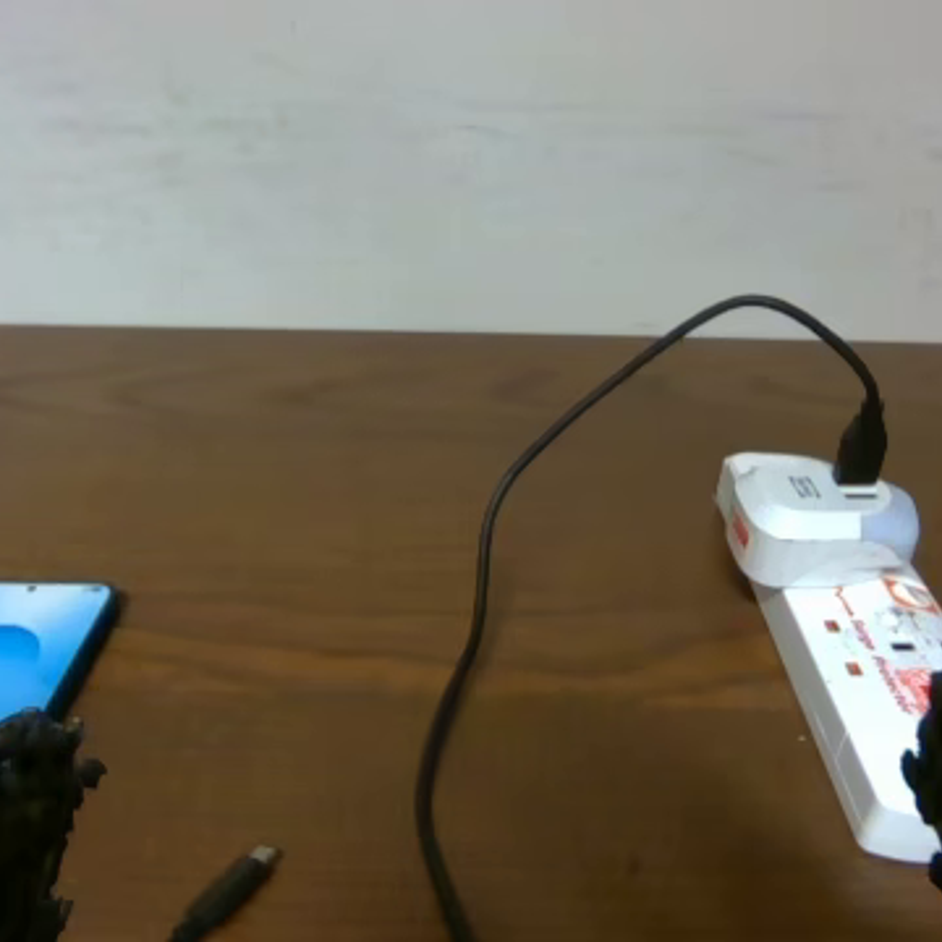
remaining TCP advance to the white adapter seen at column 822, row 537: 214 millimetres
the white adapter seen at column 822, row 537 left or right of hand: right
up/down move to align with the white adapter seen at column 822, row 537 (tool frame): down: 88 millimetres
